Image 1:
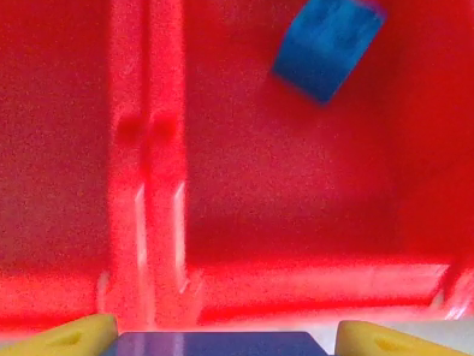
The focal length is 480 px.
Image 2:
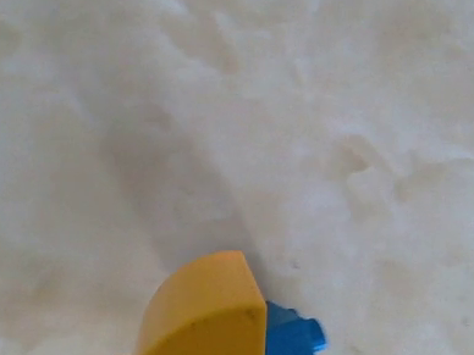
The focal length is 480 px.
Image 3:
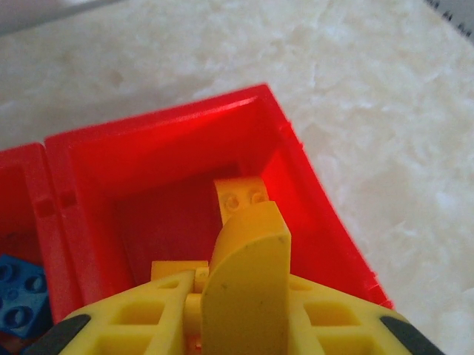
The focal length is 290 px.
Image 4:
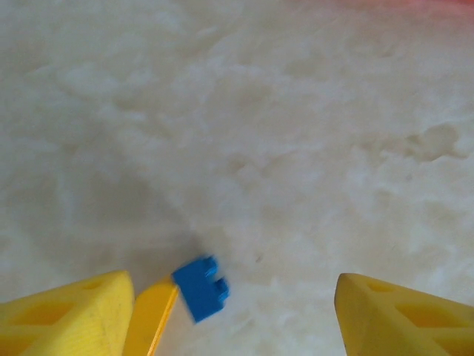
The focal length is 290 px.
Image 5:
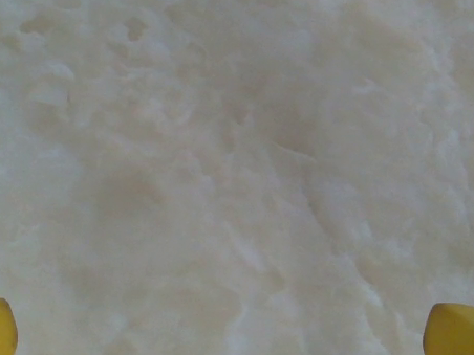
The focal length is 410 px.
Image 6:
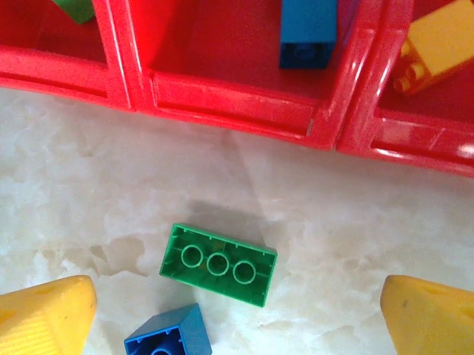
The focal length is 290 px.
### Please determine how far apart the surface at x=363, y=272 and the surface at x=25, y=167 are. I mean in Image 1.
5.7 inches.

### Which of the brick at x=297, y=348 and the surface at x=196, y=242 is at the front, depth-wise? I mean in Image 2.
The brick at x=297, y=348.

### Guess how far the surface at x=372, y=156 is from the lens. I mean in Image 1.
8.8 inches.

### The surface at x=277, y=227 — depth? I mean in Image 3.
2.5 inches.

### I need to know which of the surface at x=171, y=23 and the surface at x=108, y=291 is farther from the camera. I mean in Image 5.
The surface at x=171, y=23.

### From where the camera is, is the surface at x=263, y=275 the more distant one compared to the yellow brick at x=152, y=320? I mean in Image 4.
Yes.

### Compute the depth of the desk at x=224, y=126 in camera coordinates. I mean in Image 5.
8.4 inches.

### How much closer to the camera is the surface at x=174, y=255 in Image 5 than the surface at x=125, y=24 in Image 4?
1.3 inches.

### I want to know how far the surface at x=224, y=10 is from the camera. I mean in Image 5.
9.1 inches.

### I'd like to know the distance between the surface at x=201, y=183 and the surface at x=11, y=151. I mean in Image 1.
3.3 inches.

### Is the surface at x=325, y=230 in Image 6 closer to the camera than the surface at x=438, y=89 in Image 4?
Yes.

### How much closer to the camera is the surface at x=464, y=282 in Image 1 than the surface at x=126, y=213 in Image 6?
1.3 inches.

